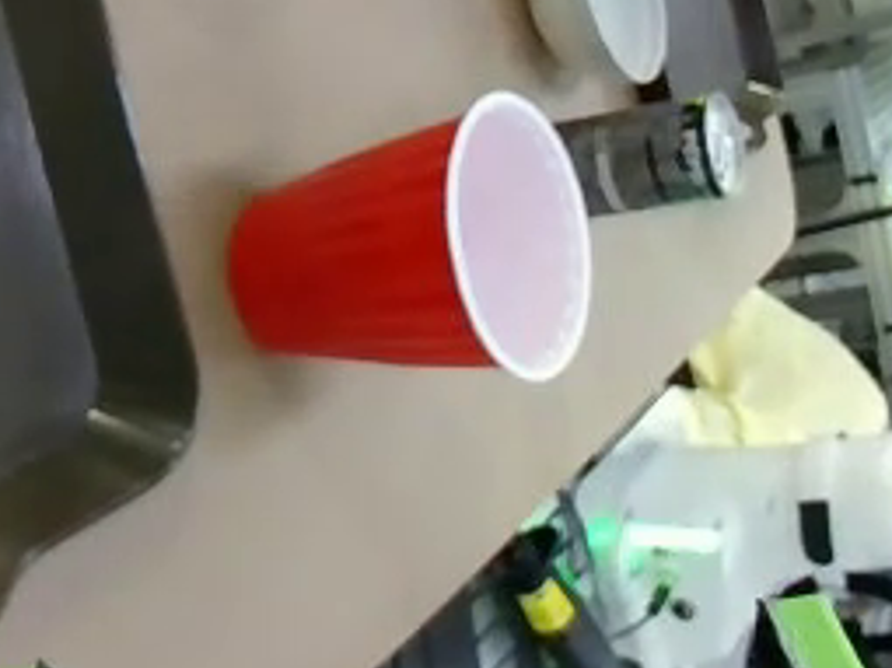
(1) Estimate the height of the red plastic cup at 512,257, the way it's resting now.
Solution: Its top is 10.4cm up.
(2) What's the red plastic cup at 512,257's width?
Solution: I'd estimate 7.8cm.
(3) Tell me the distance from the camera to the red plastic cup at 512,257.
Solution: Depth: 46.1cm.
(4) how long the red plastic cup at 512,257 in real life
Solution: Estimated 12.3cm.
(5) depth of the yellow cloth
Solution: 200.2cm from the camera.
